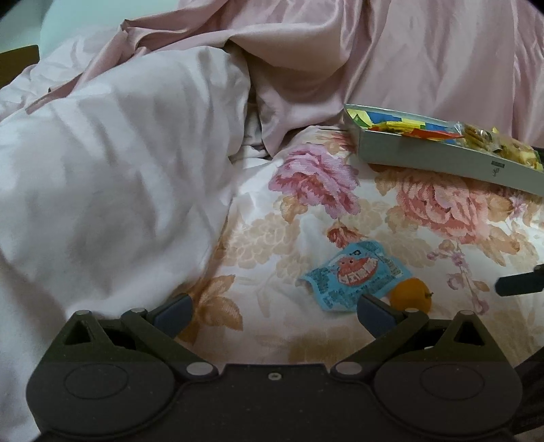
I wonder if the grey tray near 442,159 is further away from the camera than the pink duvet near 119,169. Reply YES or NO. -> YES.
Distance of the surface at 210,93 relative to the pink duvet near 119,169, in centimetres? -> 14.0
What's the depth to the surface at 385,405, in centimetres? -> 4.3
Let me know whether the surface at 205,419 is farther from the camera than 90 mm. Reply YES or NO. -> NO.
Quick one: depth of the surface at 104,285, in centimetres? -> 10.6
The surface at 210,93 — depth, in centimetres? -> 21.2
